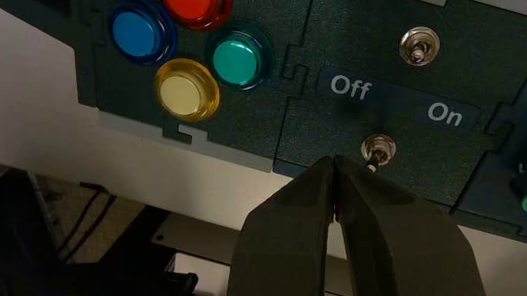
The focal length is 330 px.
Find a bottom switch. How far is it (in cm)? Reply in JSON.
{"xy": [377, 150], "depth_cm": 16.2}
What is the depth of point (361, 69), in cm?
15.0
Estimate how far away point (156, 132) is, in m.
0.18
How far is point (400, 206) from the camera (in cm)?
8.7
